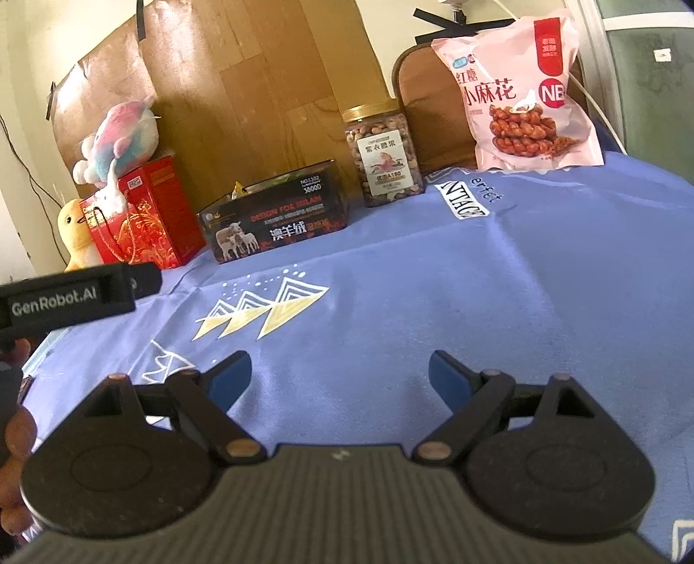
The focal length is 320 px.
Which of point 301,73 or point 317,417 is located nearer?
point 317,417

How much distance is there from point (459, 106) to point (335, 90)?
205 millimetres

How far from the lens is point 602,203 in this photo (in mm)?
241

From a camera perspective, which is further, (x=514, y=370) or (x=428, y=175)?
(x=428, y=175)

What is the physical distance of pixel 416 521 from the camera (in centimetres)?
3.8

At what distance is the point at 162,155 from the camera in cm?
54.4

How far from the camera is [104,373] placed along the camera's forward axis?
27.8 cm

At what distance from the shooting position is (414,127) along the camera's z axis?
19.08 inches

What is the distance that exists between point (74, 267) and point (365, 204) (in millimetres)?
615

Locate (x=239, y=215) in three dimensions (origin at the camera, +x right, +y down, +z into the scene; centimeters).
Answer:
(-13.3, -8.4, 41.7)

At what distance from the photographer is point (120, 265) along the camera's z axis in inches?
3.68

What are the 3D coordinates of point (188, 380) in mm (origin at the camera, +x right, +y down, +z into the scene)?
(-43, 29, 83)

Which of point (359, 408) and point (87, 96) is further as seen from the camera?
point (87, 96)

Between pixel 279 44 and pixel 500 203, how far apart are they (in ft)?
1.401

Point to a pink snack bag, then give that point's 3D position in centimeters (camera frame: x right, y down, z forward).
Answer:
(523,91), at (24.6, -24.8, 32.6)

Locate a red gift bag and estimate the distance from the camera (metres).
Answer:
[145, 219], 0.483 metres

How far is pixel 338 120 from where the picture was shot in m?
0.503

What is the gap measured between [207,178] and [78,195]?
1.329ft

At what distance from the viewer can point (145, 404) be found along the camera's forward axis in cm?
7.6
